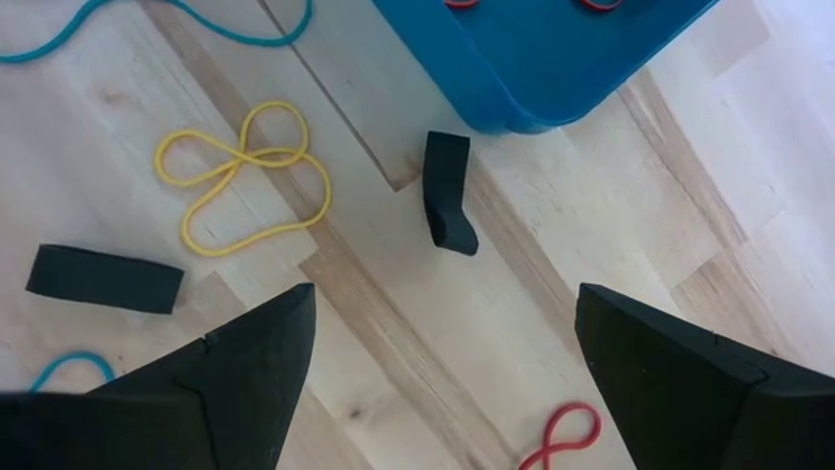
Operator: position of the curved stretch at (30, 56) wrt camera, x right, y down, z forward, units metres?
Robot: (-0.165, -0.076, 0.180)
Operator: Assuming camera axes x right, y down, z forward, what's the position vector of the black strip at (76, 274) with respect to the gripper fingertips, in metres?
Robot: (-0.149, -0.002, 0.063)
